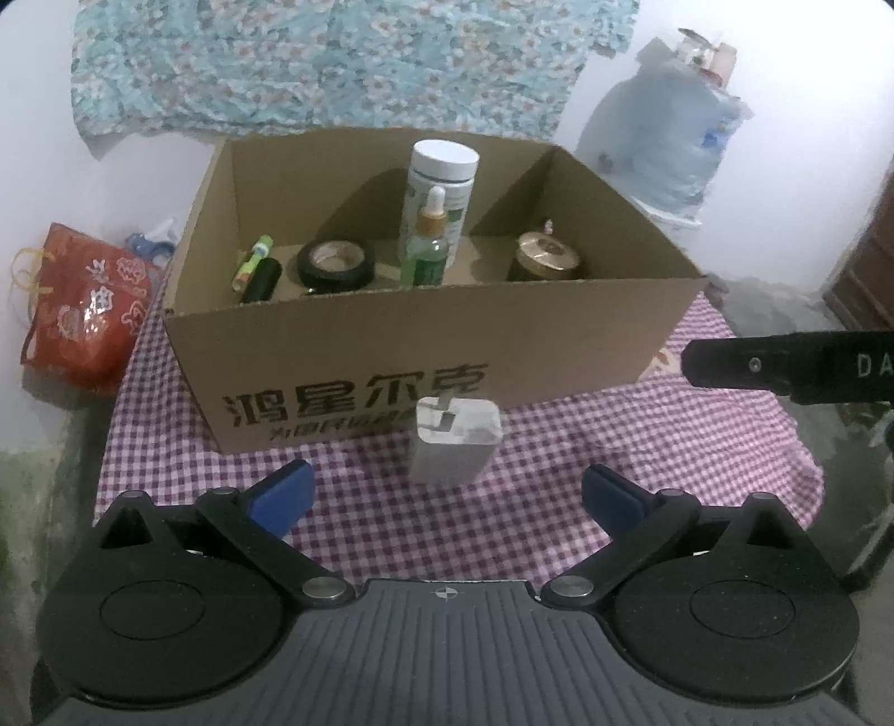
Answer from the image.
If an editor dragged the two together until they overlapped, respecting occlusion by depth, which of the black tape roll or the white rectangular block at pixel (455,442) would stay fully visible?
The white rectangular block

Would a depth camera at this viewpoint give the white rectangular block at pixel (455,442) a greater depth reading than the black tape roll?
No

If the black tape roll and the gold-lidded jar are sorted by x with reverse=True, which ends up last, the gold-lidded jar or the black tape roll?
The black tape roll

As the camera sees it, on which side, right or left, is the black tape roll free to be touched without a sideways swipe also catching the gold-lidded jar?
Left

